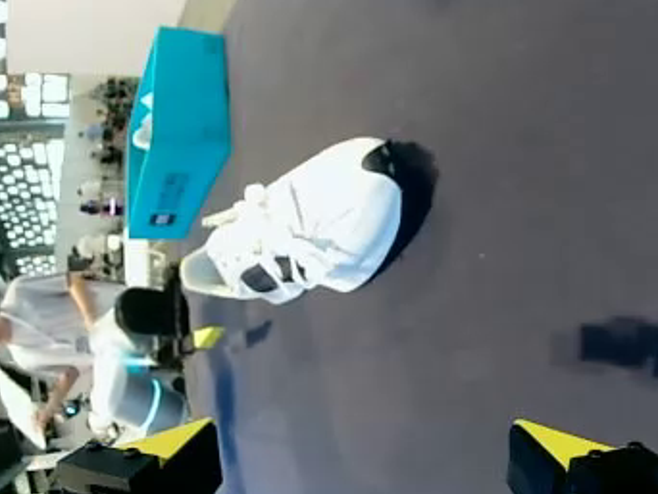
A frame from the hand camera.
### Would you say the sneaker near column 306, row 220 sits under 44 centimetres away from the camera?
Yes

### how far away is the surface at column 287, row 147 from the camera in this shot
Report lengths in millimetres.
480

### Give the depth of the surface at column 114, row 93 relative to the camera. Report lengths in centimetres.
631.5

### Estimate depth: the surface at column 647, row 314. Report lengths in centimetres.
16.1

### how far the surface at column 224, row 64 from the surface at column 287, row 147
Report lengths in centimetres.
35.6

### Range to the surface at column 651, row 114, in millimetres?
156

